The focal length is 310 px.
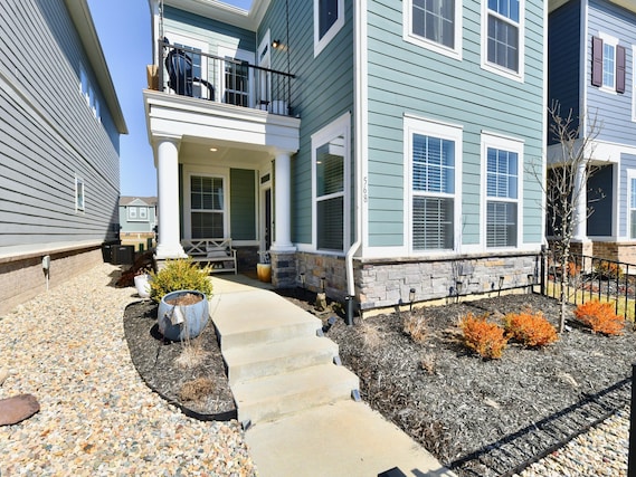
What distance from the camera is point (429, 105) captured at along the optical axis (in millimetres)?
5230

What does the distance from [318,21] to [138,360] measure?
6.21m

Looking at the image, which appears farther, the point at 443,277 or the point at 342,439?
the point at 443,277

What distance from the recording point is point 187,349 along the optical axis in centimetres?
337

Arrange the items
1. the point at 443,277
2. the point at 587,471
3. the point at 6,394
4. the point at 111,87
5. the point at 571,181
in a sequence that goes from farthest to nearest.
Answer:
the point at 111,87 → the point at 443,277 → the point at 571,181 → the point at 6,394 → the point at 587,471

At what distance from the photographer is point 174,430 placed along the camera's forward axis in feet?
7.85

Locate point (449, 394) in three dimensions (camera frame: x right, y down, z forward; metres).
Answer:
(1.25, 1.48, 2.92)

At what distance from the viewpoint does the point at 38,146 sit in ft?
19.9

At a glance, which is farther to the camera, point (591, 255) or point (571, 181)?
point (591, 255)

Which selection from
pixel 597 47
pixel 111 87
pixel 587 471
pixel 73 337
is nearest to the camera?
pixel 587 471

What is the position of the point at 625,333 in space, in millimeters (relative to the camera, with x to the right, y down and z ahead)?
(4434, 1368, 4435)

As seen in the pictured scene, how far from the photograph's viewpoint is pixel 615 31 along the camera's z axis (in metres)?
8.61

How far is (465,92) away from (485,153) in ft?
3.88

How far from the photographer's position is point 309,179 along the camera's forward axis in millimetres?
6216

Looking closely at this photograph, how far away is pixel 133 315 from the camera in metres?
4.41

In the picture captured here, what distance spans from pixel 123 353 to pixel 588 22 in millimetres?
12591

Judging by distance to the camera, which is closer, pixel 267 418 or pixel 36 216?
pixel 267 418

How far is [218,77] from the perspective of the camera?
850cm

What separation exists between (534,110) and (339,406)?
7.10 m

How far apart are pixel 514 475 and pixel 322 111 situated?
5.51 m

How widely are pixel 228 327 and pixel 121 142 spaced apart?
1907 centimetres

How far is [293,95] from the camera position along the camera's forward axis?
7.00 meters

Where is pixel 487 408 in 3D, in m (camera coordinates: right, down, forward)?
(1.52, 1.52, 2.76)
